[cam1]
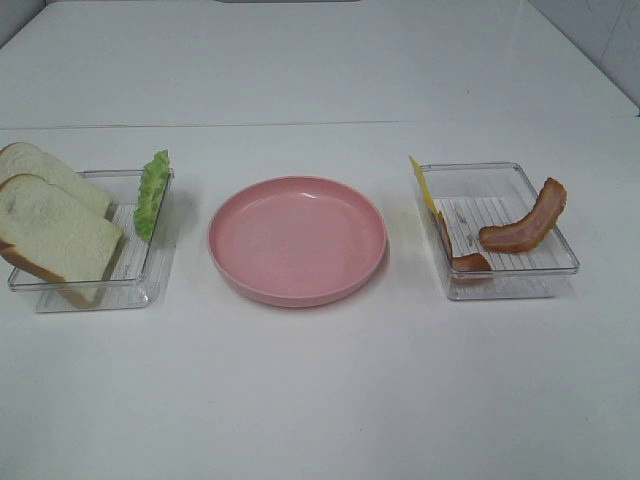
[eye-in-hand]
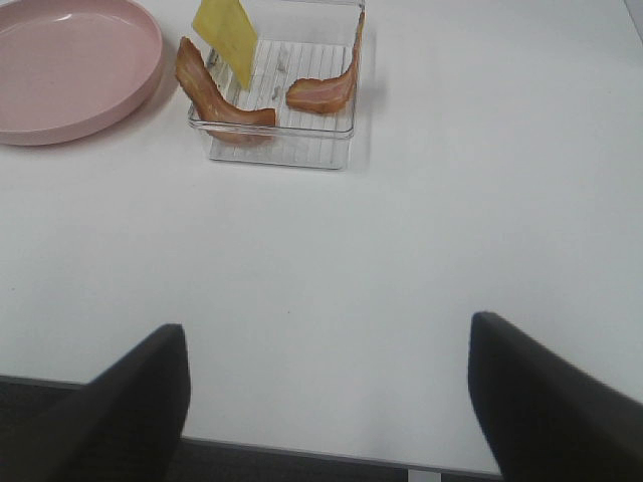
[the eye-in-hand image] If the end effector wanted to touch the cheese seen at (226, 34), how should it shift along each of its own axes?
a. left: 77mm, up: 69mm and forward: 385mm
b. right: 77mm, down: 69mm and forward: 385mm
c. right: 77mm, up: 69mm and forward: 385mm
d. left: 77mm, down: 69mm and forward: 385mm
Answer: a
